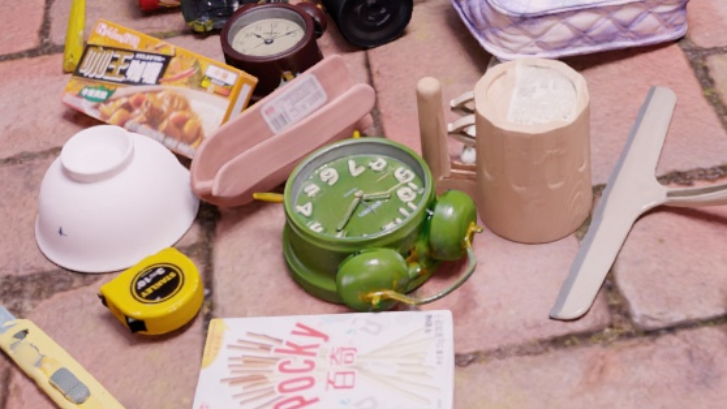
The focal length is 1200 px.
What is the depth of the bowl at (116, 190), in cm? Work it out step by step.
Opposite edges: (37, 198), (199, 199)
Physical span across the view ~ 11.5 cm
Span in the image = sqrt((199 - 37)**2 + (199 - 198)**2) = 162 px
Depth = focal length * physical span / span in the image = 1200 * 11.5 / 162 = 85.2 cm
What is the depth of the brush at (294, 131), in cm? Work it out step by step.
Opposite edges: (194, 193), (362, 78)
Physical span across the view ~ 14.8 cm
Span in the image = sqrt((362 - 194)**2 + (193 - 78)**2) = 204 px
Depth = focal length * physical span / span in the image = 1200 * 14.8 / 204 = 87.1 cm
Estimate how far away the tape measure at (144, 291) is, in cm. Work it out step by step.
Opposite edges: (118, 320), (199, 270)
Physical span across the view ~ 6.3 cm
Span in the image = sqrt((199 - 118)**2 + (320 - 270)**2) = 95 px
Depth = focal length * physical span / span in the image = 1200 * 6.3 / 95 = 79.6 cm
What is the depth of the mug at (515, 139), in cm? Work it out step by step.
Opposite edges: (522, 58), (523, 244)
Physical span across the view ~ 13.0 cm
Span in the image = sqrt((523 - 522)**2 + (244 - 58)**2) = 186 px
Depth = focal length * physical span / span in the image = 1200 * 13.0 / 186 = 83.9 cm
